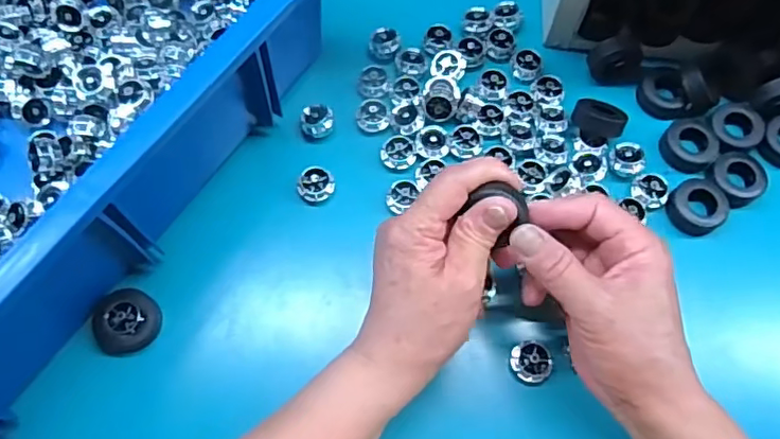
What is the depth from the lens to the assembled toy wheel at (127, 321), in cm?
37.6
